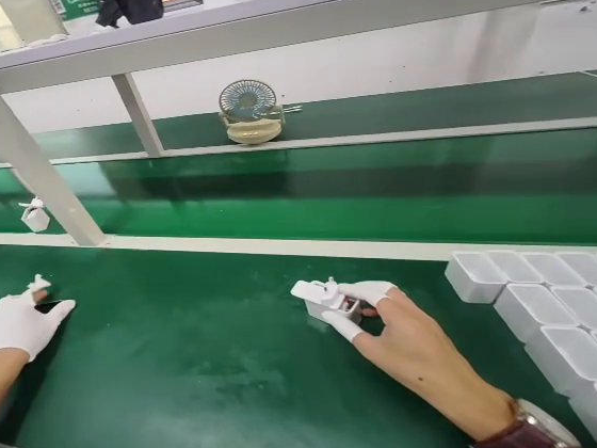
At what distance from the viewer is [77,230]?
54.5cm

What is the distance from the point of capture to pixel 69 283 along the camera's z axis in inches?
20.98

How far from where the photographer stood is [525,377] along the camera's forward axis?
0.477m

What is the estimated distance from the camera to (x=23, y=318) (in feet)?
1.356

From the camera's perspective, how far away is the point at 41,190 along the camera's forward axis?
44.6cm

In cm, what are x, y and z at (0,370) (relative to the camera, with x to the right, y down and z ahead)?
(-33.5, 23.4, 33.7)

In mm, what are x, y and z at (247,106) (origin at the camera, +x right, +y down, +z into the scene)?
(-123, -421, 878)

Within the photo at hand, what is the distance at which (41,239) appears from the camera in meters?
0.612

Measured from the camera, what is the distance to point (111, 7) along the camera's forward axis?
0.970ft

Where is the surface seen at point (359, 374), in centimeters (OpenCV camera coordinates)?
(5.4, 21.0, 45.0)

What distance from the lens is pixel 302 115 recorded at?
254.8cm

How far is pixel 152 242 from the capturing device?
0.592 m
